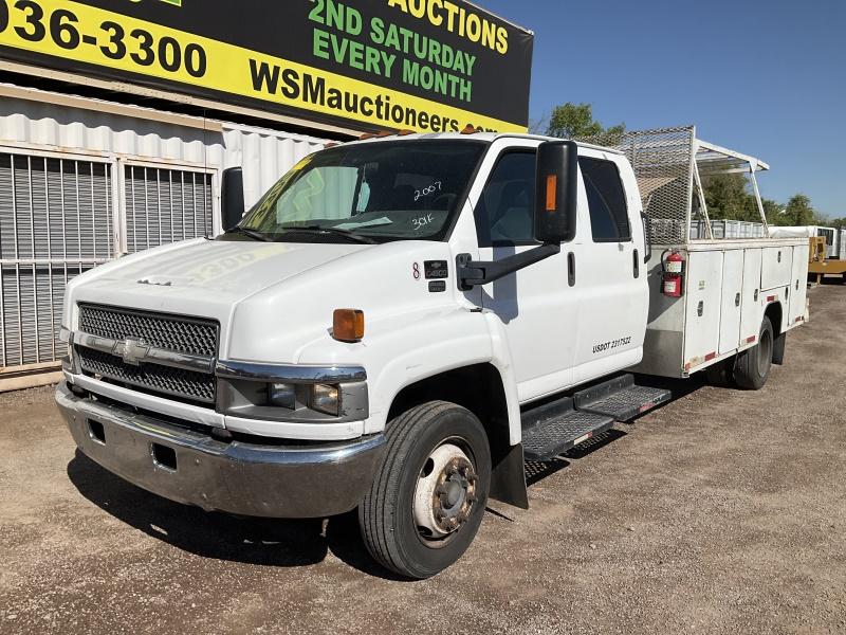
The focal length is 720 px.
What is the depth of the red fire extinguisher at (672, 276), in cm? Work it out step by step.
Endpoints: (674, 250), (673, 297)
True size: about 37.5 cm
Apparent size = sqrt((674 - 673)^2 + (297 - 250)^2) = 47 px
Distance = focal length * true size / apparent size = 720 * 37.5 / 47 = 574.5 cm
